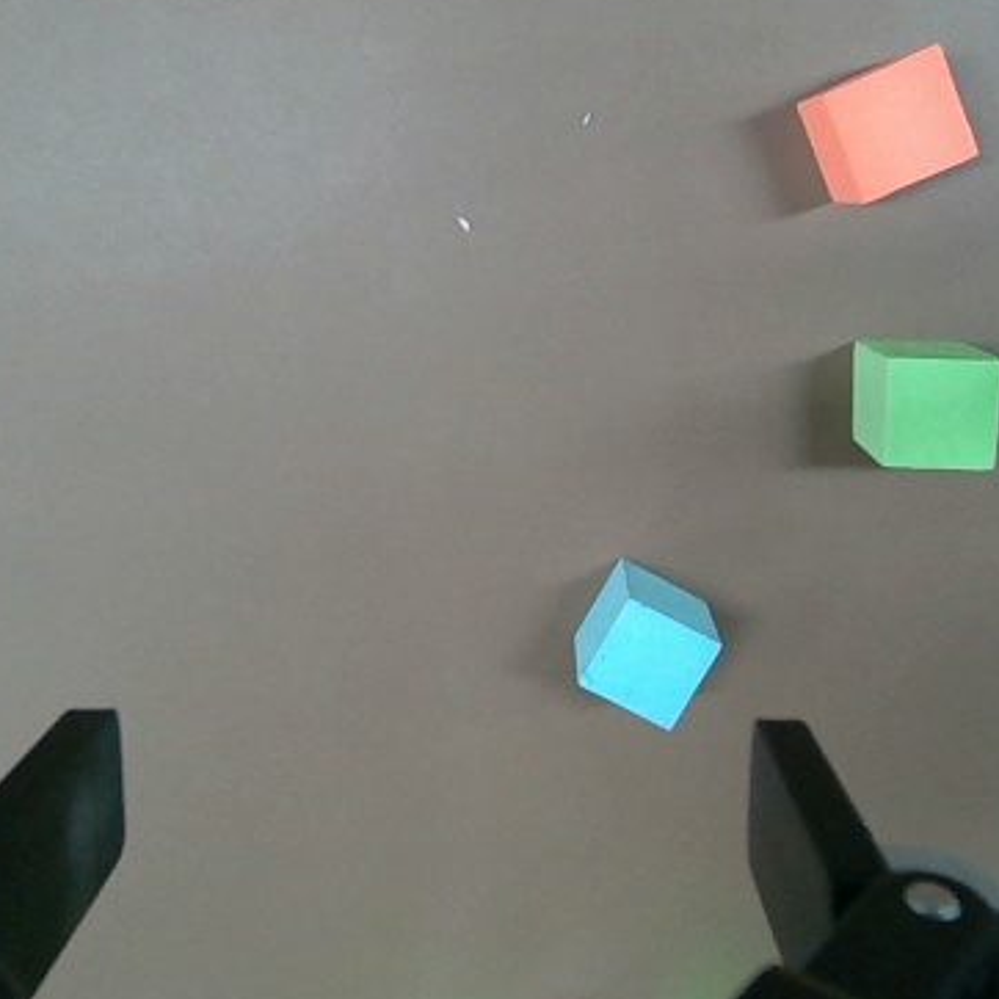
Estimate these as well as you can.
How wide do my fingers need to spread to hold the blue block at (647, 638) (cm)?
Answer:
It measures about 7.3 centimetres.
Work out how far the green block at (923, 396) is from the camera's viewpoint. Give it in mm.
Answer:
555 millimetres.
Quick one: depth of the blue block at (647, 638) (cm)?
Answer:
58.7 centimetres from the camera.
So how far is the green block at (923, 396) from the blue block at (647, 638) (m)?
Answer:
They're about 0.196 metres apart.
